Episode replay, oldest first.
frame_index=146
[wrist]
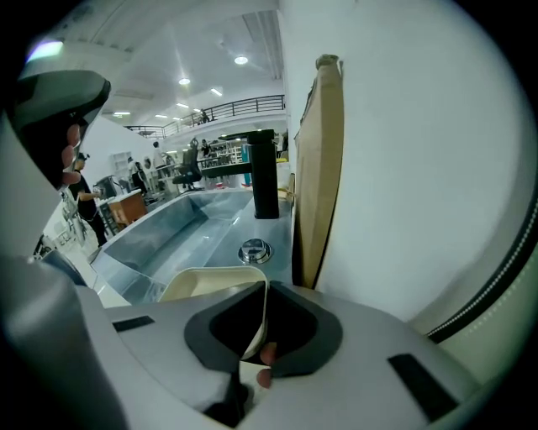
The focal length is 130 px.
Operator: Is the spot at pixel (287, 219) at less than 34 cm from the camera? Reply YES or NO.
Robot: YES
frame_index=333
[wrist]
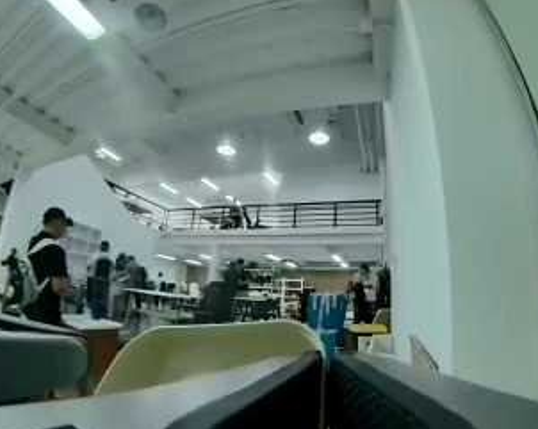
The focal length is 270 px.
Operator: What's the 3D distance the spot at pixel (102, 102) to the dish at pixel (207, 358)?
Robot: 329.3 cm
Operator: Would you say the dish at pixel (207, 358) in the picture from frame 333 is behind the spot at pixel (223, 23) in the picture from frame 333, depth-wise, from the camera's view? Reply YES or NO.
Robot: NO
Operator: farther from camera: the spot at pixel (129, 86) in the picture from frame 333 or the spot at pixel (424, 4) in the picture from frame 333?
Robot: the spot at pixel (129, 86) in the picture from frame 333
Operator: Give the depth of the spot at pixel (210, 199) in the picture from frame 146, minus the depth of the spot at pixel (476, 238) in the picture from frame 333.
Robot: 14.3 cm
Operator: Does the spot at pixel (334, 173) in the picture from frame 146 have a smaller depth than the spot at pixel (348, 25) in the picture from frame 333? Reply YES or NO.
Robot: YES
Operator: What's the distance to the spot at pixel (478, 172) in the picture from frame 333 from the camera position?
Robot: 40.5 cm
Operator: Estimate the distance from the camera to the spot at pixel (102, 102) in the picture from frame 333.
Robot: 263.3 cm
